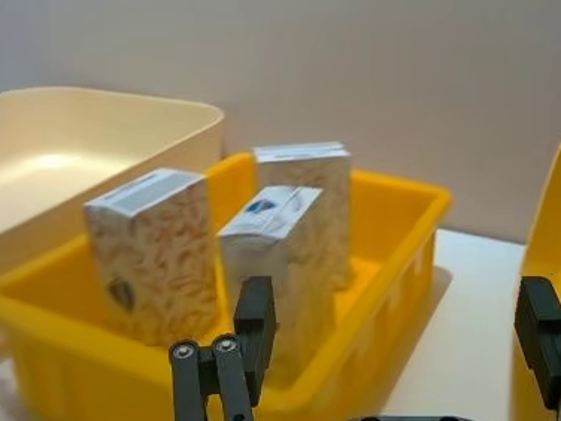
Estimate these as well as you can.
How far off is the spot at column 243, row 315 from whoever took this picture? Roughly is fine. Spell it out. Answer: One hundred fifty-eight millimetres
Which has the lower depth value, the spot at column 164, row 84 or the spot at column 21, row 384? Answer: The spot at column 21, row 384
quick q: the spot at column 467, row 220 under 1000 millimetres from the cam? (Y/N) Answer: Y
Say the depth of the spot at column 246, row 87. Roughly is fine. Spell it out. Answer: Five hundred sixty-one millimetres
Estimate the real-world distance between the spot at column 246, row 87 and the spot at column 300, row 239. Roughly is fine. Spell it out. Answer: Three hundred one millimetres
